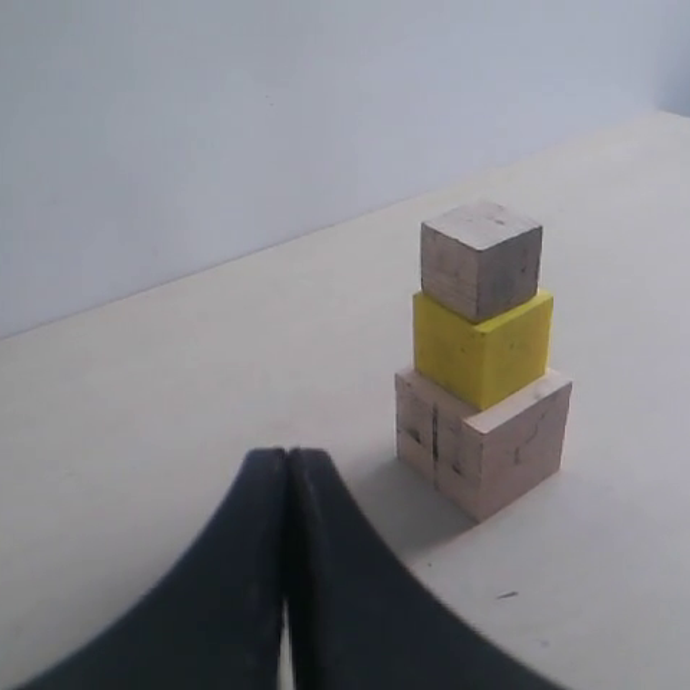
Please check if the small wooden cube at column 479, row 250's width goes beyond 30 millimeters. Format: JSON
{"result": true}

